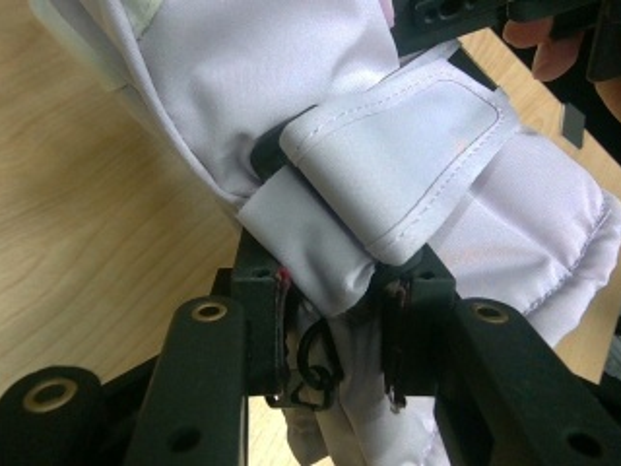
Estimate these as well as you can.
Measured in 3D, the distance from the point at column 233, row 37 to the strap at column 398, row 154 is 0.04 m.
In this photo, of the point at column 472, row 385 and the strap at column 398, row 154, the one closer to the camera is the point at column 472, row 385.
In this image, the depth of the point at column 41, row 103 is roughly 0.18 m.
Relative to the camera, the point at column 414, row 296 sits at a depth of 0.08 m.
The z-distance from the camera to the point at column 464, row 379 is 0.07 m.
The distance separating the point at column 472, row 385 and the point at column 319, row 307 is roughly 0.03 m.
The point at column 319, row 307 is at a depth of 0.09 m.
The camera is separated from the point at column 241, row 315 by 0.07 m.
